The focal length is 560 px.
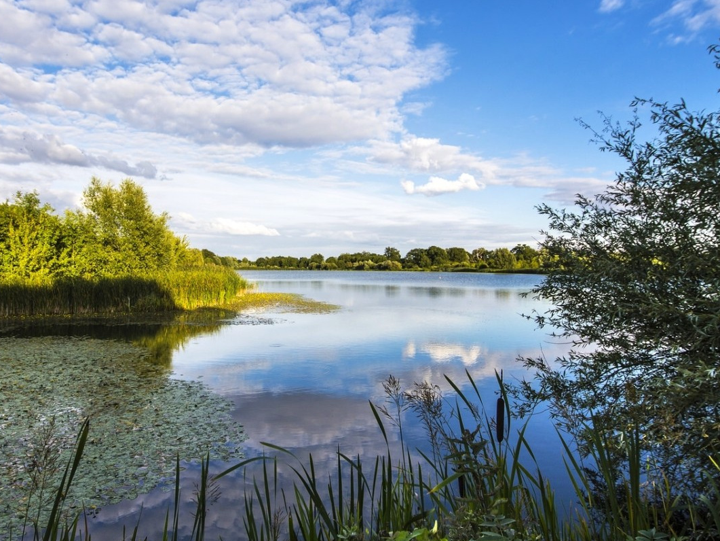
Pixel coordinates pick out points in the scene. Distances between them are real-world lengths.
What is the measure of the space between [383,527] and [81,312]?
15.7 metres

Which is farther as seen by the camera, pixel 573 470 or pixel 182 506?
pixel 573 470

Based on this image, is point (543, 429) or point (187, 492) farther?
point (543, 429)

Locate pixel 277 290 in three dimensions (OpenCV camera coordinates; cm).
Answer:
(-497, 115, 3210)

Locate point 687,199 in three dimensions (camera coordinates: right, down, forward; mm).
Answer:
(2357, -522, 4232)

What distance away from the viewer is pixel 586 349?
29.5 feet

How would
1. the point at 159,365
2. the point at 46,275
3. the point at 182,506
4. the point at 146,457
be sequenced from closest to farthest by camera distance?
the point at 182,506 → the point at 146,457 → the point at 159,365 → the point at 46,275

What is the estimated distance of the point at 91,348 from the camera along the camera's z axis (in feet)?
32.3

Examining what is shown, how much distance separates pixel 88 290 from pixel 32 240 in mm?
2556

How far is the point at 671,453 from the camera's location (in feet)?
11.9

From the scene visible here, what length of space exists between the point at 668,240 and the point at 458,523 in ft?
11.8

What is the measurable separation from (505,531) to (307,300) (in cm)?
2197

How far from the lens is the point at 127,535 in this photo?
140 inches

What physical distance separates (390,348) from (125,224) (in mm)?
16014

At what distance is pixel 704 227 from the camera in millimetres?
4123

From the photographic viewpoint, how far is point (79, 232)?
17.4 metres

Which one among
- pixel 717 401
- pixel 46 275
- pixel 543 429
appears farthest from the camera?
pixel 46 275

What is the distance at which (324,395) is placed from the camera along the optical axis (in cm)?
694

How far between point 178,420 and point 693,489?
448 cm

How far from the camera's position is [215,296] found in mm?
19987

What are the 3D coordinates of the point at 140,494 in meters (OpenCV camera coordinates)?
(-1.61, 1.63, 3.97)

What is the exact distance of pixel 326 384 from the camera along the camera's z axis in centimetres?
758

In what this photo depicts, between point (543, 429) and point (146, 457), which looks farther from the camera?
point (543, 429)
